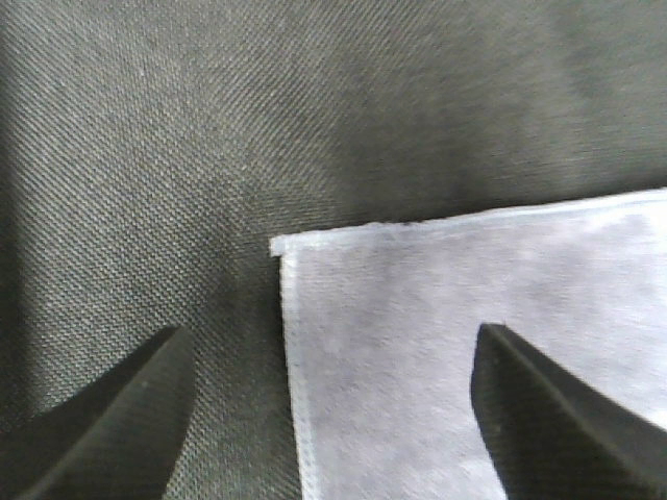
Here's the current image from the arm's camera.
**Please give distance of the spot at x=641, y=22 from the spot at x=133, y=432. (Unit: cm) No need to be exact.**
about 20cm

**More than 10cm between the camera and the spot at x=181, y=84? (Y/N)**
Y

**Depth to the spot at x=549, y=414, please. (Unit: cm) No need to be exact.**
about 9cm

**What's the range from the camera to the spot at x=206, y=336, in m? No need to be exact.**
about 0.17m

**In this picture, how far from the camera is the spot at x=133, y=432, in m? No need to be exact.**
about 0.09m

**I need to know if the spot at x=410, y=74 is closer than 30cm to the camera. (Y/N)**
Y

